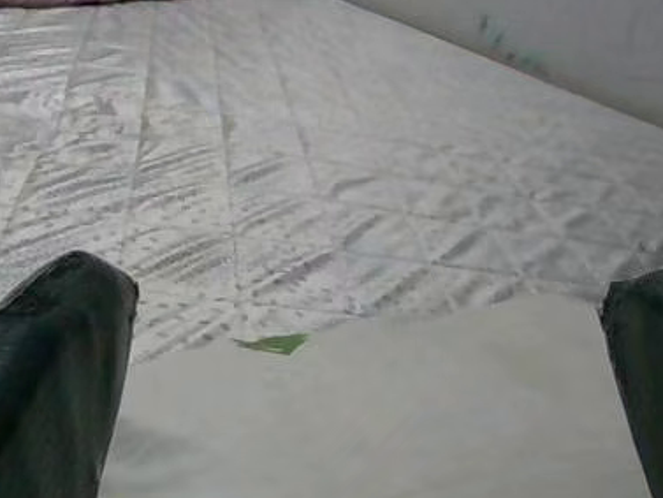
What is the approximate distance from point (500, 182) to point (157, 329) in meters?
0.522

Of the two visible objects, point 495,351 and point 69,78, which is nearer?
point 495,351

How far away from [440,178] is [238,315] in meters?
0.393

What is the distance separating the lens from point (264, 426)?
0.290m

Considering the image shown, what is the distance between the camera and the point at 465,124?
104.7 cm

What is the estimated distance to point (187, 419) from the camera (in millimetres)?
304

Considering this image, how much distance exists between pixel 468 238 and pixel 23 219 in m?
0.428

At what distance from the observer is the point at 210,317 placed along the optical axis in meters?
0.542

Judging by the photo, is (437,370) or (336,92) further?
(336,92)

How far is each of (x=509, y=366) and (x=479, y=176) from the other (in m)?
0.596

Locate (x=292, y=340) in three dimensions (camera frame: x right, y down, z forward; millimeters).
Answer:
(-20, 46, 359)

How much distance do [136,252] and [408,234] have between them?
0.275m

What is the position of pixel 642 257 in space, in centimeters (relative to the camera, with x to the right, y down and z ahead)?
(34.7, 1.0, 80.4)

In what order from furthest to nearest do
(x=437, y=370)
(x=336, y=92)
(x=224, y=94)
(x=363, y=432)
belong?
(x=336, y=92) → (x=224, y=94) → (x=437, y=370) → (x=363, y=432)

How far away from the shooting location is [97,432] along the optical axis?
87 millimetres

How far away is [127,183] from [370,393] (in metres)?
0.453

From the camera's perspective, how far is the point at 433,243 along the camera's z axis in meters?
0.722

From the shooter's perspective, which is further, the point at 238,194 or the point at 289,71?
the point at 289,71

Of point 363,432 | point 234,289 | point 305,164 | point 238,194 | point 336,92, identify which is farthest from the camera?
point 336,92

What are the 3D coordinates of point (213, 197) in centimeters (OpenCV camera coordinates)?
(-11.5, -4.9, 69.7)

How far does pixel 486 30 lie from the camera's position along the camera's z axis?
1417mm

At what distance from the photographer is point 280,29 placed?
4.149 feet

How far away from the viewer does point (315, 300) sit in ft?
1.947
